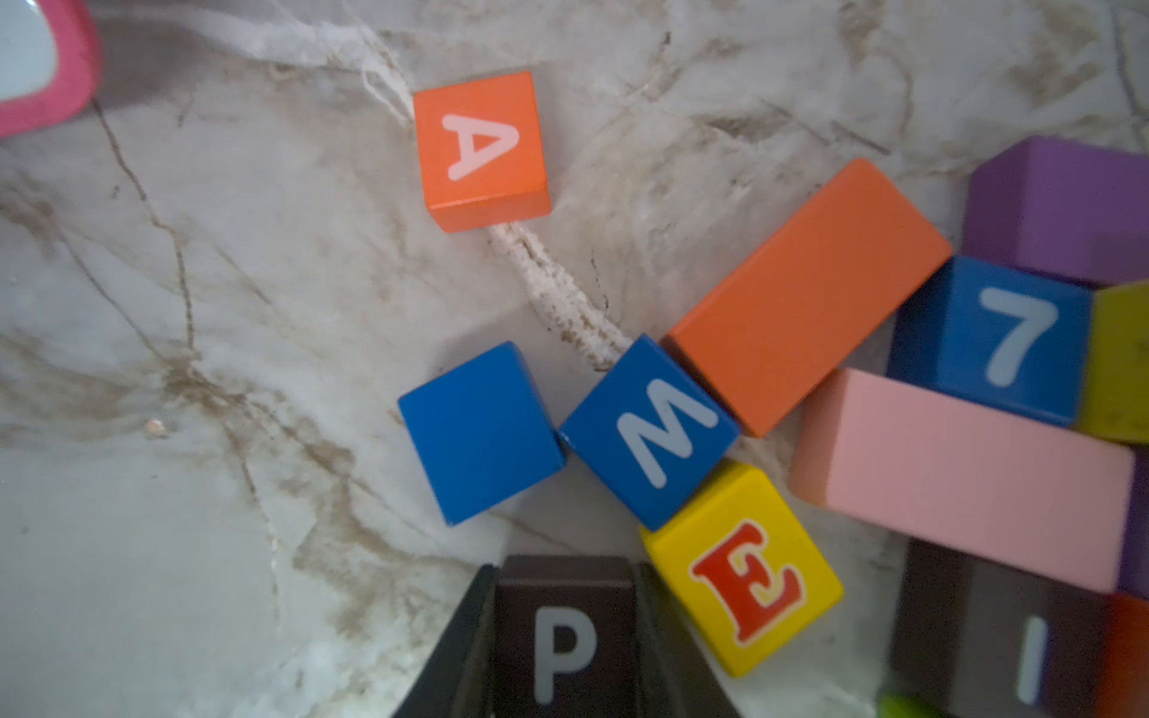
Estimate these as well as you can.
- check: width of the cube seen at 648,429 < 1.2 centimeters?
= No
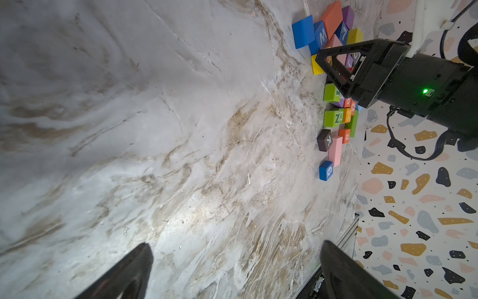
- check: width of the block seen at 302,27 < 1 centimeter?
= No
